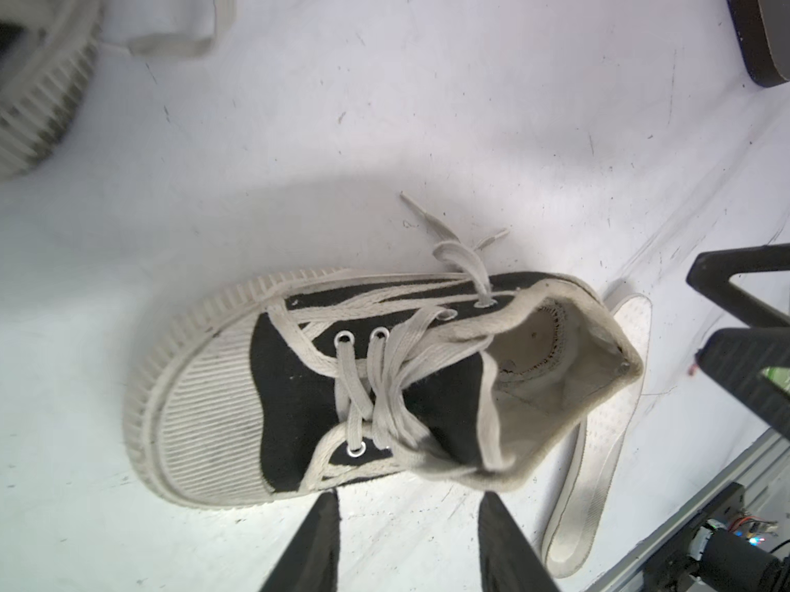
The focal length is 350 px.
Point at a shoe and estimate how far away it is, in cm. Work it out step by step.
Position in the image: (324, 379)
Edges: (159, 494), (582, 282)
Span in the image = sqrt((582 - 159)^2 + (494 - 282)^2) = 473 px
True span ≈ 19.8 cm
Distance from the camera = focal length * true span / span in the image = 350 * 19.8 / 473 = 14.7 cm
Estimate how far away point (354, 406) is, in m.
0.14
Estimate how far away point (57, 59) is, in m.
0.11
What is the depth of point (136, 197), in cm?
14.4
